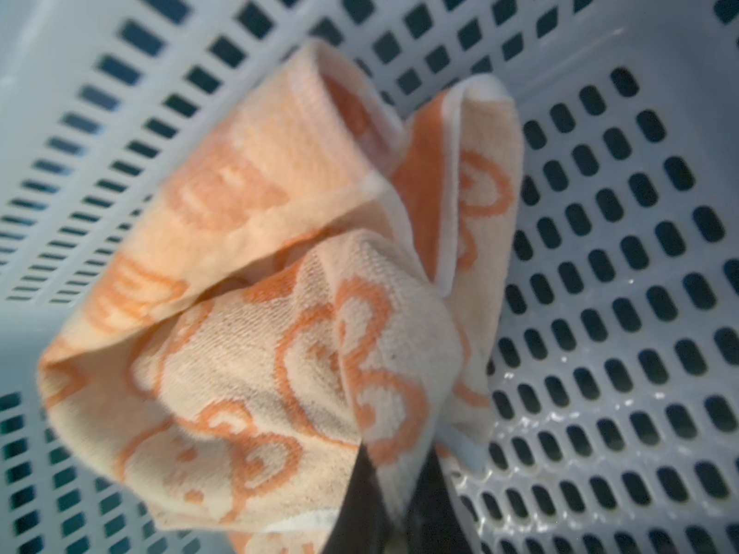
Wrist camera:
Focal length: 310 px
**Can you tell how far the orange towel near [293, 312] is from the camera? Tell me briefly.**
9.4 cm, roughly.

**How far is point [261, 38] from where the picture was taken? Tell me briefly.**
Looks like 7.4 cm.

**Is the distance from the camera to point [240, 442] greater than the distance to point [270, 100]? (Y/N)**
Y

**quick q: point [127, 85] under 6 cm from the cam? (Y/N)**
N

